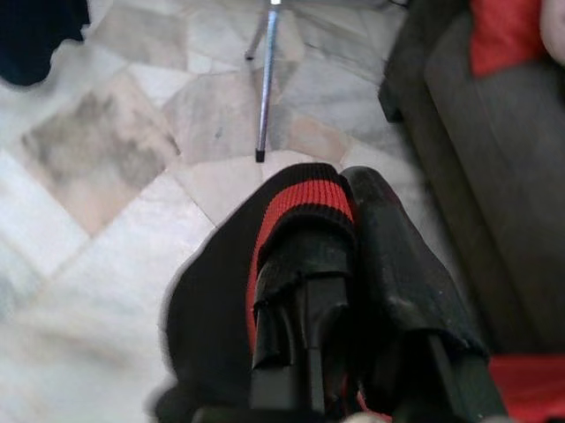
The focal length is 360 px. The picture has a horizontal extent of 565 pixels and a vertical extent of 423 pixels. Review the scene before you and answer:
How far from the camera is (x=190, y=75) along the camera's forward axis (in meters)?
1.023

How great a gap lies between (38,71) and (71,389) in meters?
0.675

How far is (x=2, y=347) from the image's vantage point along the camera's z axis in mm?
622

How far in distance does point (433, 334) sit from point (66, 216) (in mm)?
842

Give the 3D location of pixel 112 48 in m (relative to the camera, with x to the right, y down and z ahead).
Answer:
(-0.482, -0.447, 1.005)

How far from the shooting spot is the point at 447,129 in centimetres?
82.1

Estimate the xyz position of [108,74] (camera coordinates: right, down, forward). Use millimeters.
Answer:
(-470, -356, 957)

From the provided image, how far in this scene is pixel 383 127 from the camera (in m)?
1.083

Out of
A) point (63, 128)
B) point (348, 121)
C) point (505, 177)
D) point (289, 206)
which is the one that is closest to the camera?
point (289, 206)

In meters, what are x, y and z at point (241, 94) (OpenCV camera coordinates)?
(-0.119, -0.322, 1.025)

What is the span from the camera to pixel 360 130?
3.453ft

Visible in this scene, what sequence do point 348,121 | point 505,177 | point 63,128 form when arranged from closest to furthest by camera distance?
1. point 505,177
2. point 63,128
3. point 348,121

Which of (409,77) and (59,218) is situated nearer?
(59,218)

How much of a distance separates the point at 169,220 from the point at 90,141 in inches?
11.16

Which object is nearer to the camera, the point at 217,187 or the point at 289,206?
the point at 289,206

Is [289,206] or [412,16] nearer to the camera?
[289,206]

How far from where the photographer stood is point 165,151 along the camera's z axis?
88.0cm

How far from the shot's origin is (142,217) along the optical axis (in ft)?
2.584

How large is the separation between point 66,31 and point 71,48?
0.175 m

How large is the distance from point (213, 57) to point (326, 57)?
0.377 m

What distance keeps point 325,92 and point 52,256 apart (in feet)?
2.760

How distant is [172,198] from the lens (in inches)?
32.40

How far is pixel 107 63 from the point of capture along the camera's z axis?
976mm
